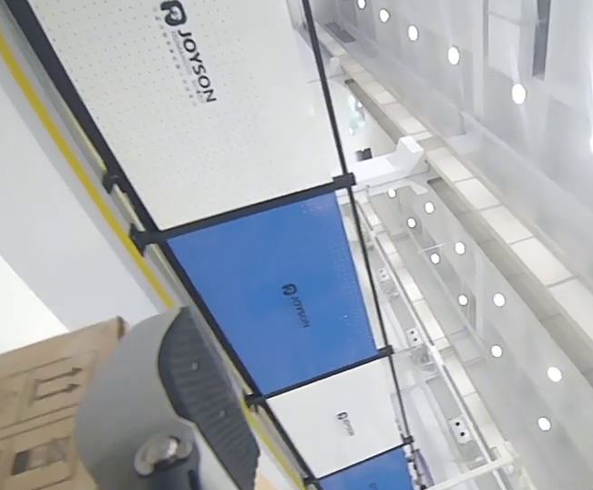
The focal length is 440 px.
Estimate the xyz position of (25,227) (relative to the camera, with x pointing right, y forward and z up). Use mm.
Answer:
(-859, 1667, 44)

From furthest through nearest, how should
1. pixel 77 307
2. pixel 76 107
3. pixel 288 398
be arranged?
pixel 288 398, pixel 76 107, pixel 77 307

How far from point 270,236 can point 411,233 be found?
760.2 cm

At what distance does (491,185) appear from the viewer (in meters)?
8.700

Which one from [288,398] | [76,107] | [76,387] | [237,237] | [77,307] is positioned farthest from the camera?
[288,398]

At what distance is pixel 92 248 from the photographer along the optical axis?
6.671 feet

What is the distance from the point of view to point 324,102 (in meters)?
2.251

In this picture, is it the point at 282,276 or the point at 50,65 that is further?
the point at 282,276

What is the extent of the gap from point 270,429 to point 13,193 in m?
2.513

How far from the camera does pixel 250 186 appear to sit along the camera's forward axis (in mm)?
2434

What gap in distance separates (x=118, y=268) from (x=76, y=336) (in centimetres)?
204.9

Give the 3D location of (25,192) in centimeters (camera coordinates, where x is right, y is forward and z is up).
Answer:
(-89.2, 175.0, 16.4)

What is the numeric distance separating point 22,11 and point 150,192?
793mm

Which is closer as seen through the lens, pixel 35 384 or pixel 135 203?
pixel 35 384

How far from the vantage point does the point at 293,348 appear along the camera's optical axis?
307.7 centimetres

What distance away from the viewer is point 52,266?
5.641ft

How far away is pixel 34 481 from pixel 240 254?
8.056 ft

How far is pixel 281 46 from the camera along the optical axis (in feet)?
6.893

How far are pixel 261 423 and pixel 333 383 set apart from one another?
0.638 metres

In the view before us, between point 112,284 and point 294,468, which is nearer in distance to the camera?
point 112,284

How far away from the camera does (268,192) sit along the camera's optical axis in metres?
2.459

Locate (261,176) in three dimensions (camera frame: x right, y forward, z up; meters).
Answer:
(-0.164, 2.407, 0.340)

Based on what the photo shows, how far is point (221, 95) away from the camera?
7.182 feet
